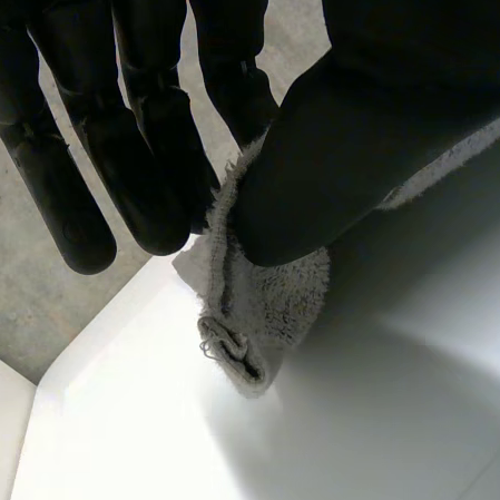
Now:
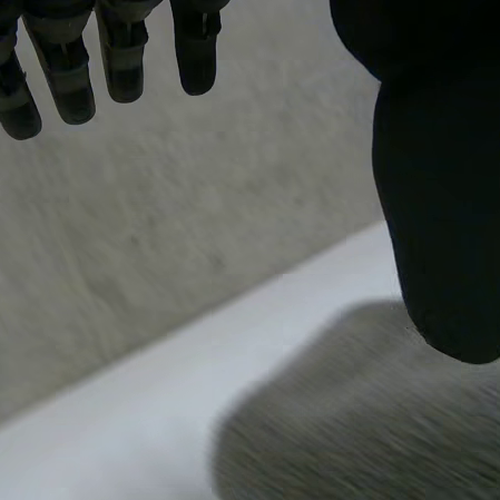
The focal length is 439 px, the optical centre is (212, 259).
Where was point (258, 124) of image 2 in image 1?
out of view
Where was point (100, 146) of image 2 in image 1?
out of view
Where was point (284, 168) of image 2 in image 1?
out of view
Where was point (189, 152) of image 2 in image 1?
out of view
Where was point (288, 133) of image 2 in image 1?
out of view
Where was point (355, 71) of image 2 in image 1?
out of view
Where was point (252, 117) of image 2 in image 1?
out of view
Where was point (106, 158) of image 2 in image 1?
out of view
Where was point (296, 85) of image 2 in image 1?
out of view
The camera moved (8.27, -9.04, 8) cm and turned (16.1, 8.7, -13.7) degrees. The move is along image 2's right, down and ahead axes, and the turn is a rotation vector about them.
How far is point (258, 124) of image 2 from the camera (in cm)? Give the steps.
Same point in image 1: out of view, so can't triangulate
Depth by eye ≈ 67.8 cm
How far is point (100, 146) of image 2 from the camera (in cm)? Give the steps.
Same point in image 1: out of view, so can't triangulate
Depth by eye ≈ 58.2 cm
